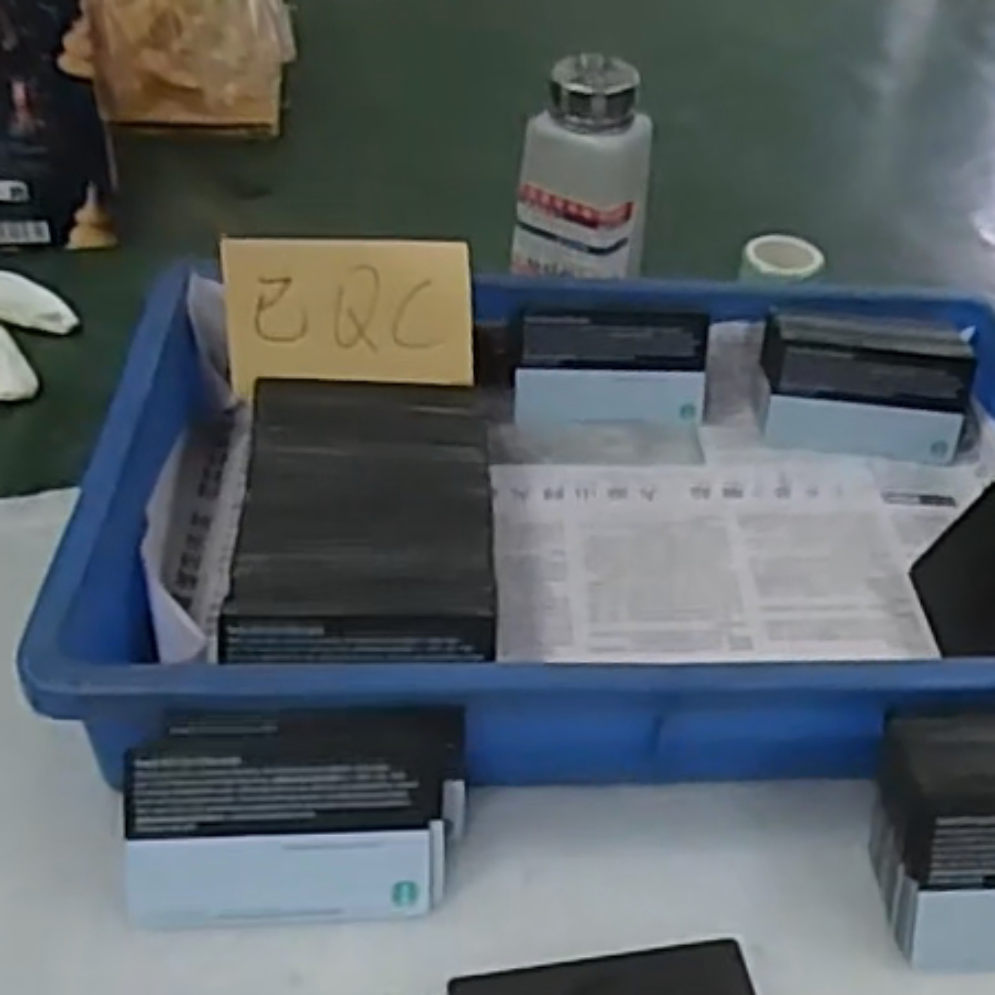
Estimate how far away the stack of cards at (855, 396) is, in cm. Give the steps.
Opposite edges: (760, 365), (973, 388)
True size ≈ 9.4 cm
Apparent size = √((973 - 760)² + (388 - 365)²) = 214 px
Focal length ≈ 1270 px
Depth = focal length × true size / apparent size = 1270 × 9.4 / 214 = 55.8 cm
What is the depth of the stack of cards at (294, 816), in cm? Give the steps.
Opposite edges: (122, 816), (463, 807)
True size ≈ 9.9 cm
Apparent size = √((463 - 122)² + (816 - 807)²) = 341 px
Depth = focal length × true size / apparent size = 1270 × 9.9 / 341 = 36.9 cm
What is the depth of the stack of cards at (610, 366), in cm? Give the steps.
Opposite edges: (514, 369), (705, 369)
True size ≈ 8.4 cm
Apparent size = 705 - 514 = 191 px
Depth = focal length × true size / apparent size = 1270 × 8.4 / 191 = 55.9 cm
